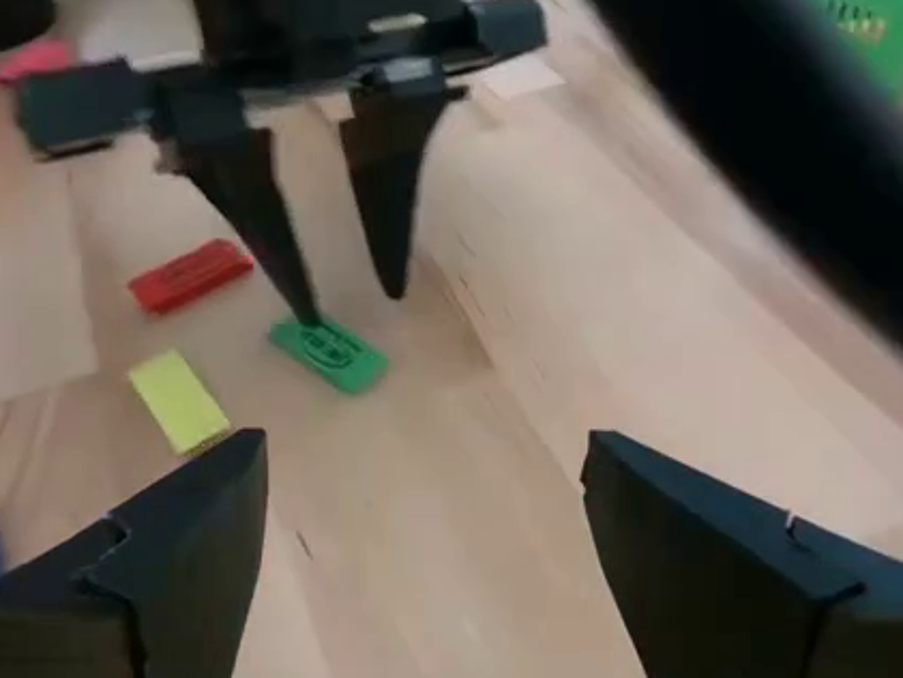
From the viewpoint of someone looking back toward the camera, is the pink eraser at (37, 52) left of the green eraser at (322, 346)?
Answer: no
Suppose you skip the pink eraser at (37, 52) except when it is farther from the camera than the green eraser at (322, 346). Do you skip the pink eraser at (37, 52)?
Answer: no
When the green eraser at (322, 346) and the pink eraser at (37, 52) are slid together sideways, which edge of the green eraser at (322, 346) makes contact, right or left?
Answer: left
